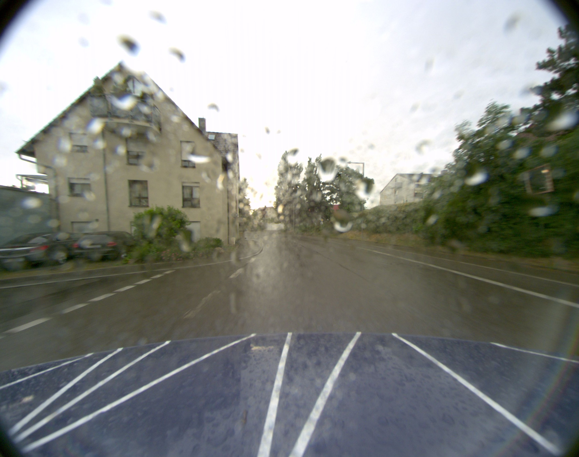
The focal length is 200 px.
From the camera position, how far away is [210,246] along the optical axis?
11.4 m

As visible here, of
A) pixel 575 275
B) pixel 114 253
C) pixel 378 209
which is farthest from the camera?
pixel 378 209

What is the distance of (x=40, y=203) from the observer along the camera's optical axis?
11.7 meters

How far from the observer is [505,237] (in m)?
7.93

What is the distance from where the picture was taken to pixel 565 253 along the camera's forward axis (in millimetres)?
6516

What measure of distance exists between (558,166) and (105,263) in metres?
18.2

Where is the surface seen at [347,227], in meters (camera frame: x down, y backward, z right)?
(-0.47, -30.02, 8.46)

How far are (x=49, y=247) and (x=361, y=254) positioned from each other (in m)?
15.2

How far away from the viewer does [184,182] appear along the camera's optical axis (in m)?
14.0

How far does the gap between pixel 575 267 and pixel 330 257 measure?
809 cm

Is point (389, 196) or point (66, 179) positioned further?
point (389, 196)

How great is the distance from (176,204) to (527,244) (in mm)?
17730

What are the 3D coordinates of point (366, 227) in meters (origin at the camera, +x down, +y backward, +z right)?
(-0.37, -24.40, 9.10)

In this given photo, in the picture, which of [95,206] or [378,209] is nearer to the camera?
[95,206]

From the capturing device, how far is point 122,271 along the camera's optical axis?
8.33 m

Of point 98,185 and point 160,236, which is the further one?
point 98,185

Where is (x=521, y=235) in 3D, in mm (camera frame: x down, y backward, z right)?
(152, -7335, 8322)

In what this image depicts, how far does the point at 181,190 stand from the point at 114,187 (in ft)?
13.0

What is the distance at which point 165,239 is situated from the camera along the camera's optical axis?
10749 millimetres

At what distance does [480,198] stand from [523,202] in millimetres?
1438

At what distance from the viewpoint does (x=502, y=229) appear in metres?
8.05

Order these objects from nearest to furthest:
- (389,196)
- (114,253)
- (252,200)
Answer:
1. (114,253)
2. (252,200)
3. (389,196)

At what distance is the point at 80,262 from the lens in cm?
920
